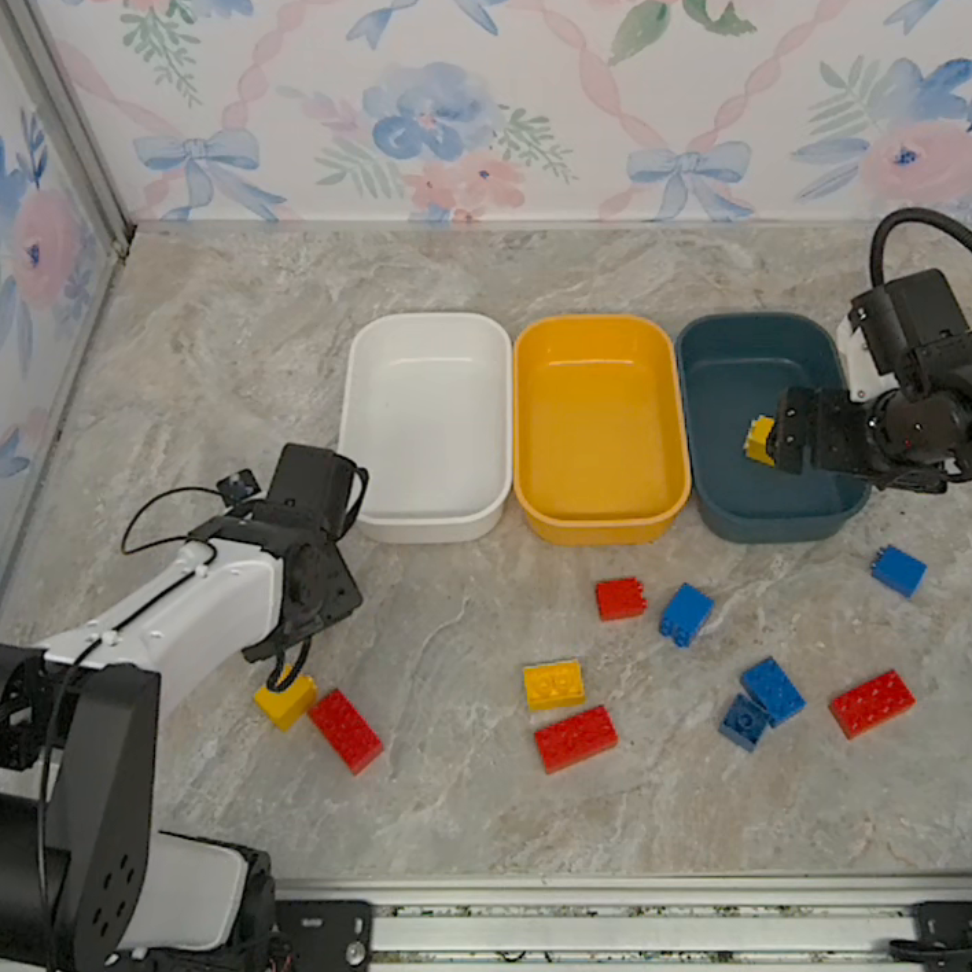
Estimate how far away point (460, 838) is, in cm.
81.0
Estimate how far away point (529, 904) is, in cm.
78.7
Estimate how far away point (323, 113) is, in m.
1.140
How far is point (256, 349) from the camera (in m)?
1.119
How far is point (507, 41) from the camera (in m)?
1.072
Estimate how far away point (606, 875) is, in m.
0.797
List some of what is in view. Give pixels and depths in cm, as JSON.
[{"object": "yellow plastic container", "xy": [602, 411], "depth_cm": 106.4}, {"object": "yellow lego brick", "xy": [553, 685], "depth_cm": 88.2}, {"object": "red lego brick", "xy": [342, 725], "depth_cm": 84.5}, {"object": "small red lego brick", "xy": [618, 600], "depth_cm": 93.7}, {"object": "small dark blue lego", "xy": [746, 722], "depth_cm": 85.1}, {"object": "long red lego", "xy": [563, 746], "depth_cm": 83.9}]
